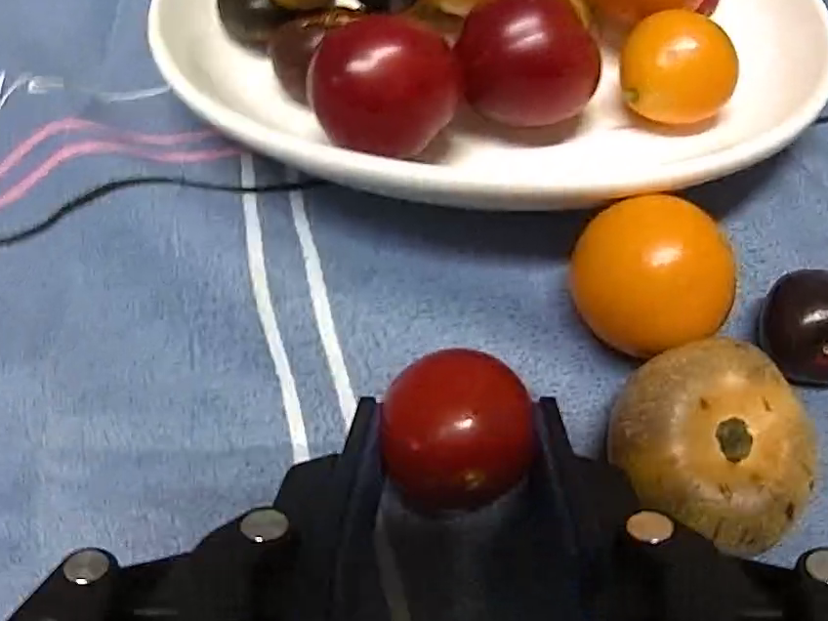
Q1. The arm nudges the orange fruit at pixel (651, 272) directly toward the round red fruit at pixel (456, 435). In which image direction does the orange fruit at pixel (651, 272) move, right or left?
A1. left

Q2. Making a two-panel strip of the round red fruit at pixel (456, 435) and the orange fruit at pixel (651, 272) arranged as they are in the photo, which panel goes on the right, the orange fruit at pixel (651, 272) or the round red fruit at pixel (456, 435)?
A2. the orange fruit

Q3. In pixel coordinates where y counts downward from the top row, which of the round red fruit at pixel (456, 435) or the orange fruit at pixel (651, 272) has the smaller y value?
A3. the orange fruit

